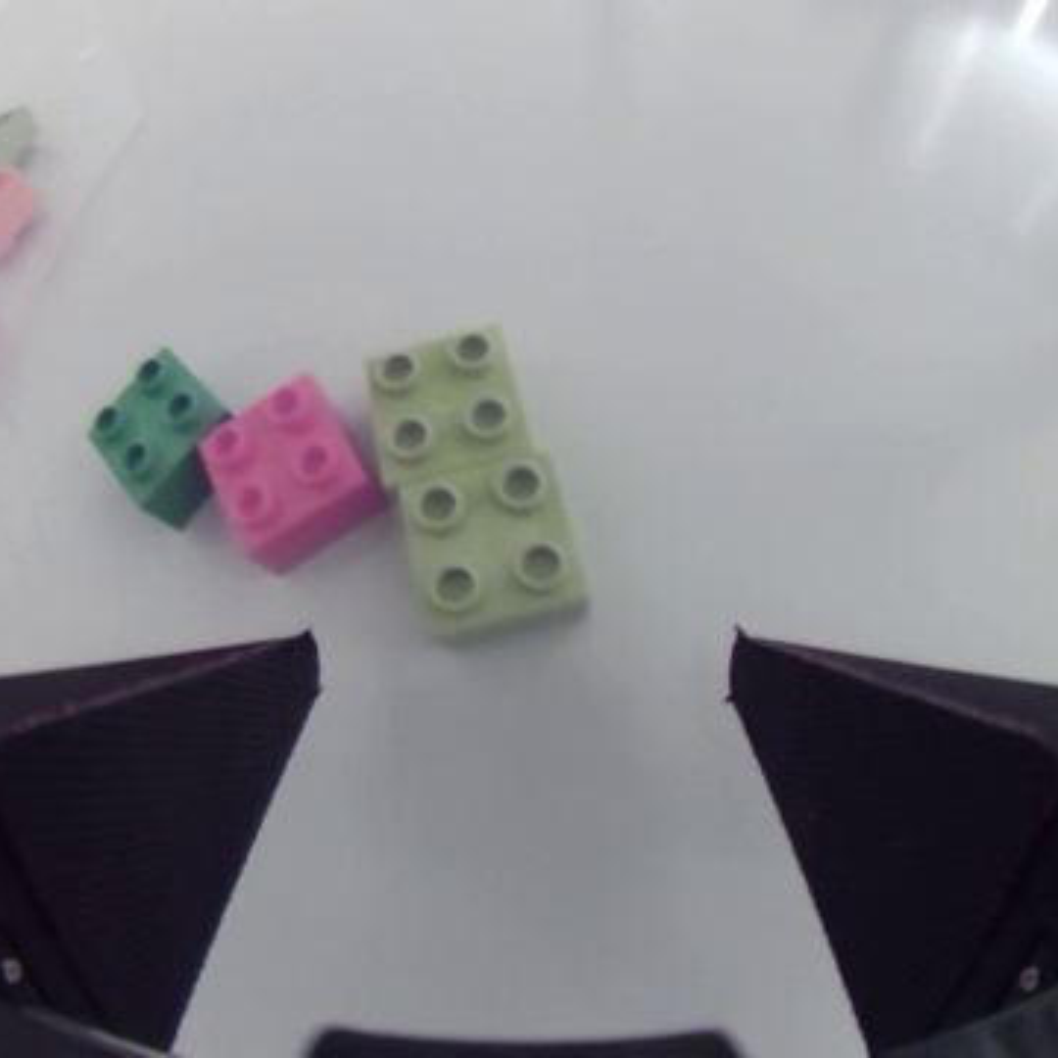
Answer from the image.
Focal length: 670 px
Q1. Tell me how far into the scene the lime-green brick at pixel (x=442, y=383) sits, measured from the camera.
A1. about 13.7 centimeters

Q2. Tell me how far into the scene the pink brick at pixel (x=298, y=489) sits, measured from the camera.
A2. about 13.2 centimeters

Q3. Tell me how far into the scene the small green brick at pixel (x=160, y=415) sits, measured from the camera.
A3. about 14.1 centimeters

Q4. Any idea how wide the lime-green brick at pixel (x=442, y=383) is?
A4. about 3.0 centimeters

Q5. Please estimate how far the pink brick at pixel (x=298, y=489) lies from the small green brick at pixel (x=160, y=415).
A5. about 4.4 centimeters

